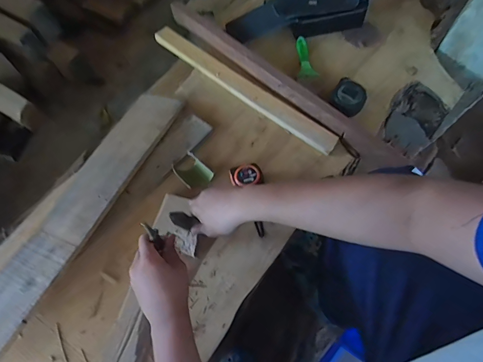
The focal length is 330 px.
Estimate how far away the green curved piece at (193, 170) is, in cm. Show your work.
Edge pixels: (180, 160), (207, 187)
Physical size ≈ 8.1 cm
Apparent size = √((207 - 180)² + (187 - 160)²) = 38 px
Distance from the camera = focal length · physical size / apparent size = 330 · 8.1 / 38 = 70.3 cm
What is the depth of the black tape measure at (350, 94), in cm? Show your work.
Edge pixels: (334, 88), (363, 107)
Physical size ≈ 7.8 cm
Apparent size = √((363 - 334)² + (107 - 88)²) = 35 px
Distance from the camera = focal length · physical size / apparent size = 330 · 7.8 / 35 = 73.5 cm
